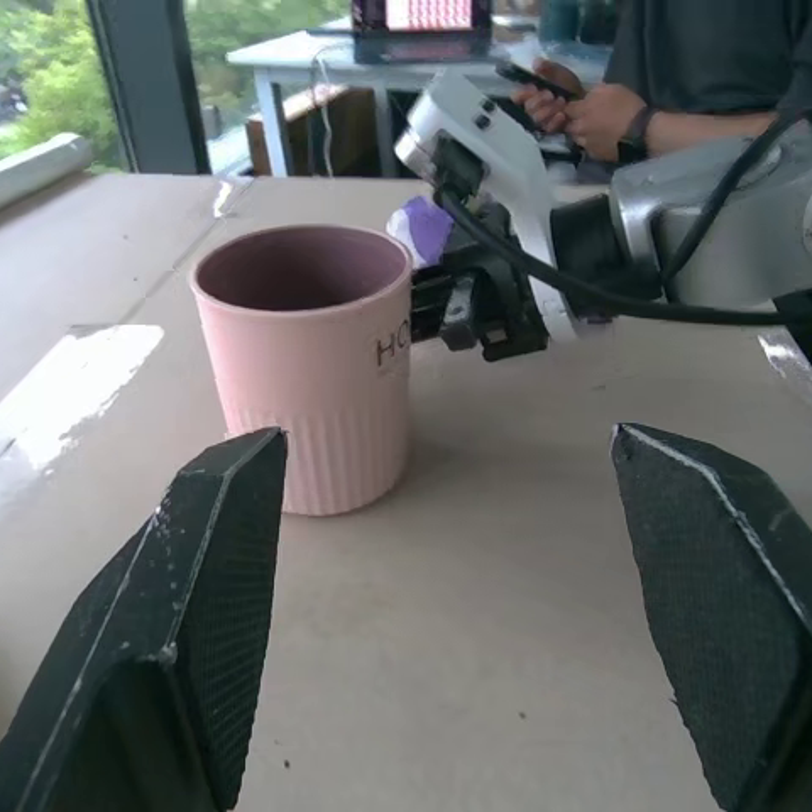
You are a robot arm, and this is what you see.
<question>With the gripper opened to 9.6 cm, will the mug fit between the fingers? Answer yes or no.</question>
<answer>yes</answer>
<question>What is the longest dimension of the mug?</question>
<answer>Roughly 11.4 cm.</answer>
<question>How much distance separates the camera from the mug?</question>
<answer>About 22.3 cm from the camera.</answer>
